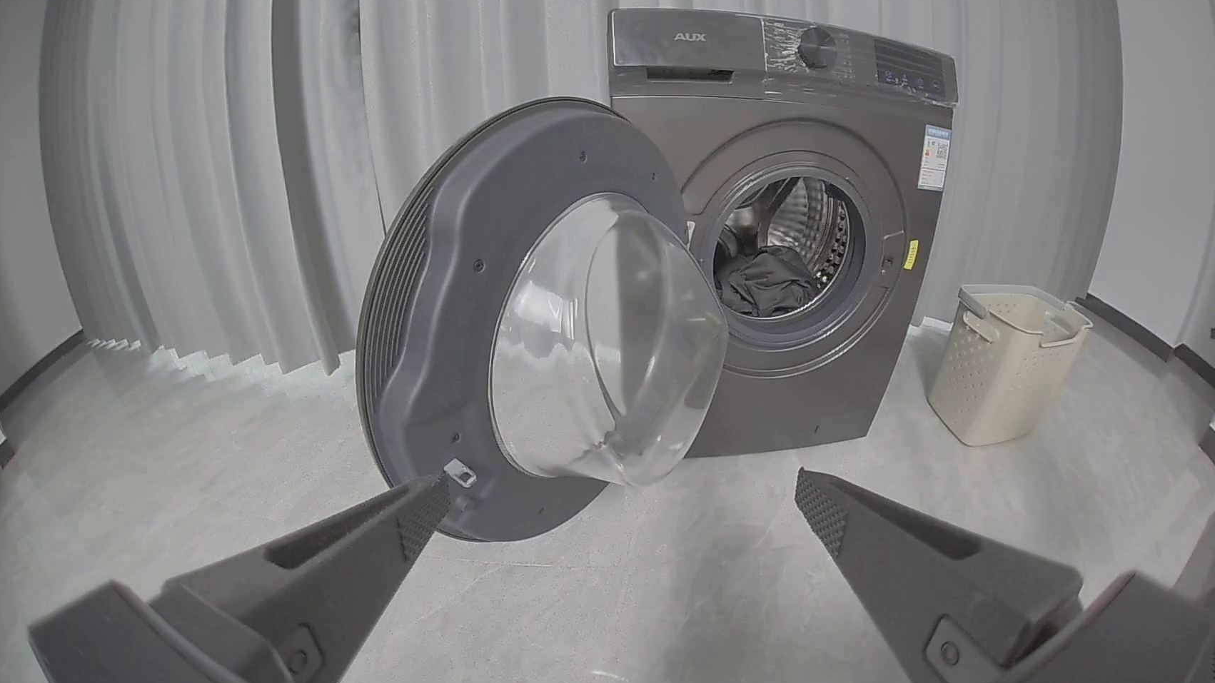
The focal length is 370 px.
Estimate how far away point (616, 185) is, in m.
0.34
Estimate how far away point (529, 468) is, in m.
0.30
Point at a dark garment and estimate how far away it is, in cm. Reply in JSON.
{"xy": [769, 282], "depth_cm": 70.6}
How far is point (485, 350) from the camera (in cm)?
24.4
